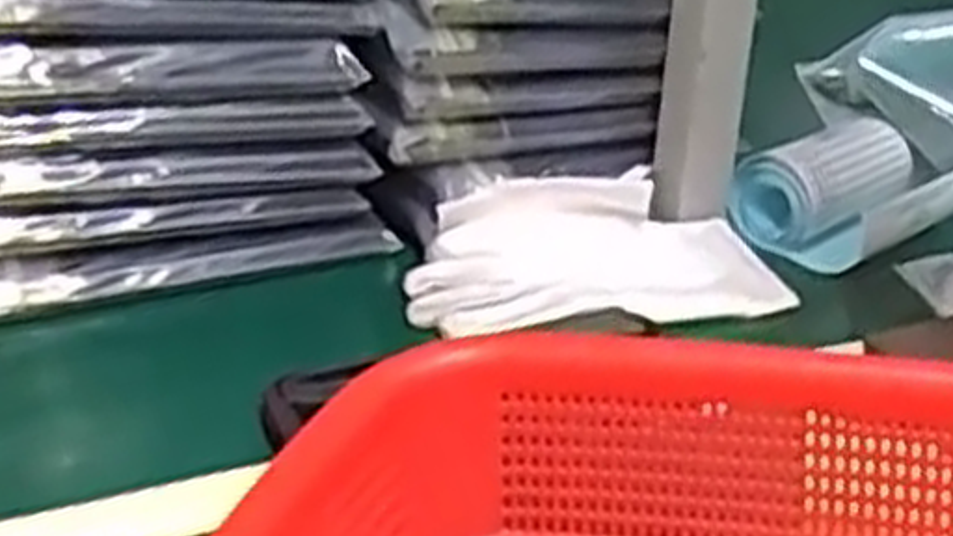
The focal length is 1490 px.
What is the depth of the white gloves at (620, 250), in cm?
69.1
